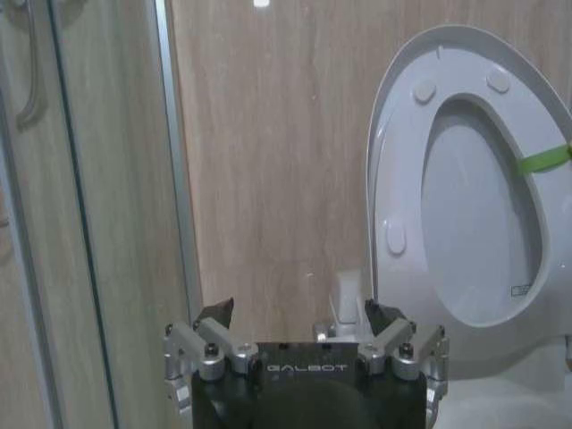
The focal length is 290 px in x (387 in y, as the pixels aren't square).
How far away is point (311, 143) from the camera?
2.625 feet

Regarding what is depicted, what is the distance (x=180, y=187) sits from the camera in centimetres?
78.8

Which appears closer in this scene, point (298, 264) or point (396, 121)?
point (396, 121)

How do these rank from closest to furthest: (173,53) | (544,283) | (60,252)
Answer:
(544,283) < (60,252) < (173,53)

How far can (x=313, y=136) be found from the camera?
0.80 metres

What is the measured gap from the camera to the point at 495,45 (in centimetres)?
51.2

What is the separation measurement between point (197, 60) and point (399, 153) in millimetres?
584

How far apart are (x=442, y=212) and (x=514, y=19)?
57.2 cm

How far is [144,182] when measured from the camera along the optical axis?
0.67m

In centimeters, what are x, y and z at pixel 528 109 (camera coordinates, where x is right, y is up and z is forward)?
(40.9, 14.2, 49.3)

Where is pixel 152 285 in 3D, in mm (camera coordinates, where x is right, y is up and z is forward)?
(-330, -118, 696)

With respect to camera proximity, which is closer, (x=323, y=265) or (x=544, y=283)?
(x=544, y=283)

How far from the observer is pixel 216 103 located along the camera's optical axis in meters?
0.80

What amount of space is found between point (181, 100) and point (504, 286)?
81.4 cm

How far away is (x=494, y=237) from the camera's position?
20.92 inches

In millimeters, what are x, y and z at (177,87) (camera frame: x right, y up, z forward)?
(-301, 267, 775)

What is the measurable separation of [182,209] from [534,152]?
77.3cm

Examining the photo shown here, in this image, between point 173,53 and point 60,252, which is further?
point 173,53

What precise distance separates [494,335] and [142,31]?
85.5 centimetres

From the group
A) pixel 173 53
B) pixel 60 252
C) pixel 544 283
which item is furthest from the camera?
pixel 173 53

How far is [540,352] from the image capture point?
50.5cm

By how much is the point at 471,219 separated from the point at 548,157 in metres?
0.13

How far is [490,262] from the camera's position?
534 millimetres
